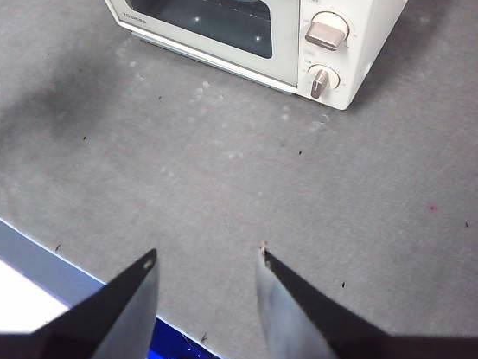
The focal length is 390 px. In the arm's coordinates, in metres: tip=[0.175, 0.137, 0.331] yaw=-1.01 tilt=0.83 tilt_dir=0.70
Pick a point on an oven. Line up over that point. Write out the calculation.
Oven: at (270, 22)
Going straight down, the gripper lands at: (248, 336)
Gap right in the image ≈ 0.039 m
Gap up in the image ≈ 0.298 m
Image right, in the arm's axes = (cos(yaw), sin(yaw)) = (cos(-1.01), sin(-1.01)) = (0.532, -0.847)
Image up, in the arm's axes = (-sin(yaw), cos(yaw)) = (0.847, 0.532)
Move = gap right * image right + gap up * image up = 0.039 * (0.532, -0.847) + 0.298 * (0.847, 0.532) = (0.273, 0.126) m
Goal = tip + move = (0.175, 0.137) + (0.273, 0.126) = (0.448, 0.263) m
Length of the move = sqrt(0.273^2 + 0.126^2) = 0.301 m
Lined up already (within 0.02 m)? 0.301 >= 0.02, so no
